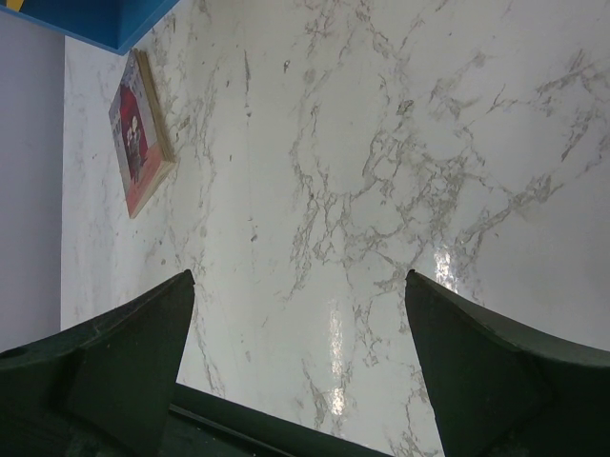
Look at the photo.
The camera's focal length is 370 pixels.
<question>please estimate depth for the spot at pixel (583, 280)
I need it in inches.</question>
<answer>~7.0 in.</answer>
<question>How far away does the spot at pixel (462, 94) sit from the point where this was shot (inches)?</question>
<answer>~8.6 in.</answer>
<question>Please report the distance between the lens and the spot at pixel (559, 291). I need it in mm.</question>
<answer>~184 mm.</answer>
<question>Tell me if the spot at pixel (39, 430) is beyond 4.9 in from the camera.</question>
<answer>No.</answer>
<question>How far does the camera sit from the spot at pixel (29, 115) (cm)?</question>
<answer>~75.4 cm.</answer>
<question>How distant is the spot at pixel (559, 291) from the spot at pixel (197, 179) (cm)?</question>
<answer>~34.3 cm.</answer>
